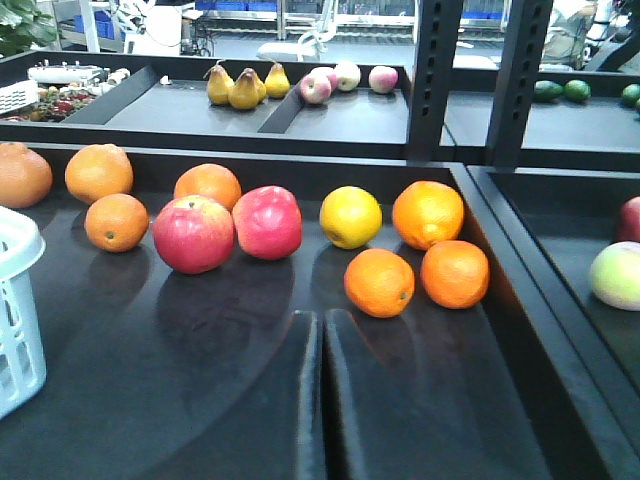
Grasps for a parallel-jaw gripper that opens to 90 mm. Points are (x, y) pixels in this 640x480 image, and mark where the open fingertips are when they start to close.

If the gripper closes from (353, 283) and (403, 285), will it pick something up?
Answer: No

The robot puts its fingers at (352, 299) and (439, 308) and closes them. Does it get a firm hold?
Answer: No

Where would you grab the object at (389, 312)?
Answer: [[337, 281], [419, 287]]

